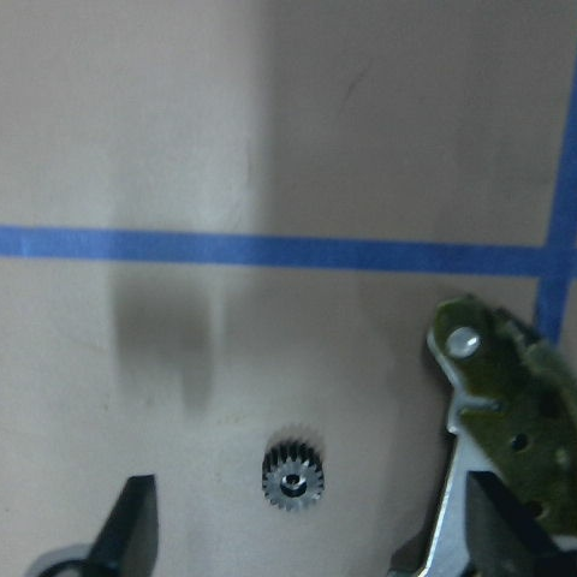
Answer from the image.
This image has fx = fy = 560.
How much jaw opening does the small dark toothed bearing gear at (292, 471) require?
I'd put it at 0.9 in.
